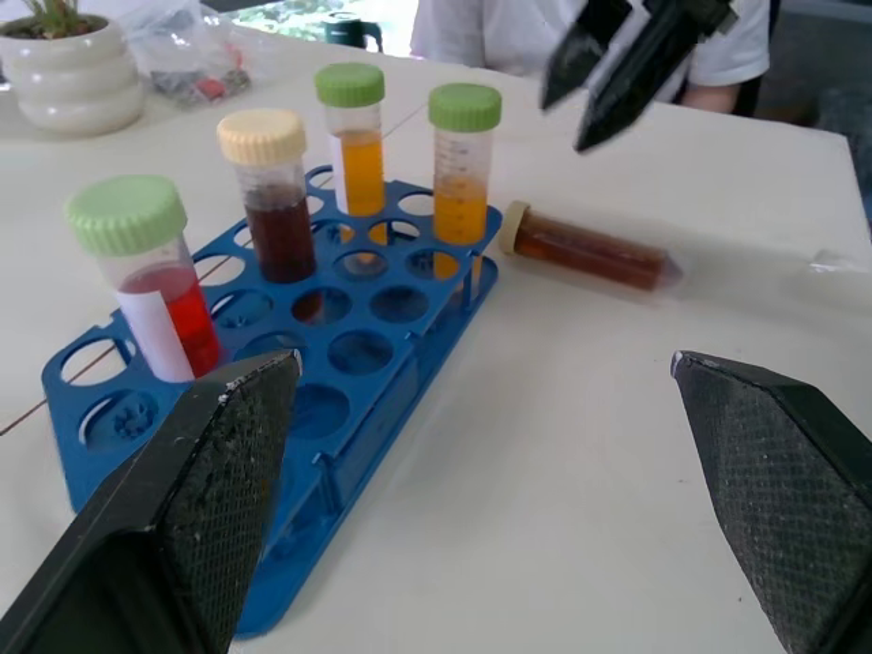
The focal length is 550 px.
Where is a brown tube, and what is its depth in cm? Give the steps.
Position in the image: (532, 235)
Edge pixels: (584, 271), (595, 231)
Size in the image = sqrt((595 - 584)^2 + (271 - 231)^2) = 41 px
True size: about 2.6 cm
Distance from the camera = focal length * true size / size in the image = 550 * 2.6 / 41 = 34.9 cm
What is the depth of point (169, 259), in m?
0.183
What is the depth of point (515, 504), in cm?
22.6
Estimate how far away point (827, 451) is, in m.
0.063
